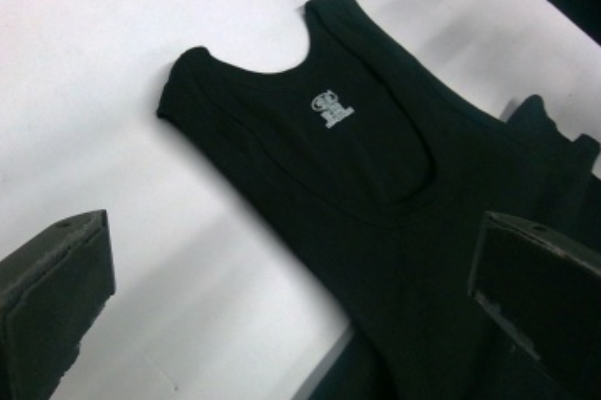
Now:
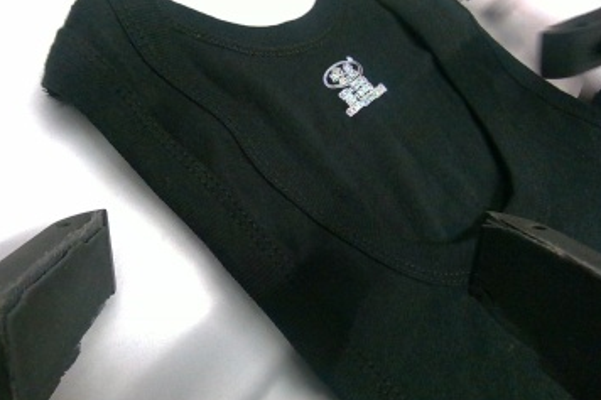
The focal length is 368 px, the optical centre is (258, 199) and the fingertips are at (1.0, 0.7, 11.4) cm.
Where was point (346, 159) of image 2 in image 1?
[326, 154]
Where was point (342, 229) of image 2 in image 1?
[320, 192]
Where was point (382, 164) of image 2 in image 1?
[348, 157]
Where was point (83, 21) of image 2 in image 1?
[177, 77]
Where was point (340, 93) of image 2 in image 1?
[322, 114]
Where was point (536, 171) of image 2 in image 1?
[454, 163]
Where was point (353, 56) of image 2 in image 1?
[332, 89]
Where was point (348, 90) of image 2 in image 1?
[327, 111]
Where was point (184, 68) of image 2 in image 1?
[229, 101]
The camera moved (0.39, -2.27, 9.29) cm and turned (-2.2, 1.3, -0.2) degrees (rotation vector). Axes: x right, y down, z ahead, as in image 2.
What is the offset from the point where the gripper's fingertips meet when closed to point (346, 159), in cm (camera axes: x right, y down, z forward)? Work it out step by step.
In image 1: (326, 154)
Lens distortion: small
With the camera's turn undone = (326, 154) rotated by (2.2, -1.3, 0.2) degrees = (318, 140)
Shift in x = 318 - 346 = -28 px
Pixels from centre = 318 - 258 = 60 px
Depth = (focal length * move right - pixels from centre * move ahead) / shift = (368 * 0.39 - 60 * 9.29) / (-28) = (143.52 - 557.4) / (-28) = -413.88 / (-28) = 14.8 cm
Right of the camera = (x - centre x) * depth / focal length = (346 - 258) * 14.8 / 368 = 3.5 cm
Down from the camera = (y - centre y) * depth / focal length = (159 - 199) * 14.8 / 368 = -1.6 cm
From the fingertips = (right, down, depth) - fingertips = (3.5, -1.6, 14.8) - (1.0, 0.7, 11.4) = (2.5, -2.3, 3.4) cm
If I closed now, would that point be between the fingertips? no
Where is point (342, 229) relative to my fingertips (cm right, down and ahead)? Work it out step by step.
In image 1: (320, 192)
Lens distortion: small
With the camera's turn undone = (320, 192) rotated by (2.2, -1.3, 0.2) degrees = (312, 178)
Shift in y = 178 - 229 = -51 px
Pixels from centre = 178 - 199 = -21 px
Depth = (focal length * move down - pixels from centre * move ahead) / shift = (368 * (-2.27) - (-21) * 9.29) / (-51) = (-835.36 - (-195.09)) / (-51) = -640.27 / (-51) = 12.6 cm
Right of the camera = (x - centre x) * depth / focal length = (342 - 258) * 12.6 / 368 = 2.9 cm
Down from the camera = (y - centre y) * depth / focal length = (229 - 199) * 12.6 / 368 = 1.0 cm
From the fingertips = (right, down, depth) - fingertips = (2.9, 1.0, 12.6) - (1.0, 0.7, 11.4) = (1.9, 0.3, 1.2) cm
If I closed now, would that point be between the fingertips? maybe
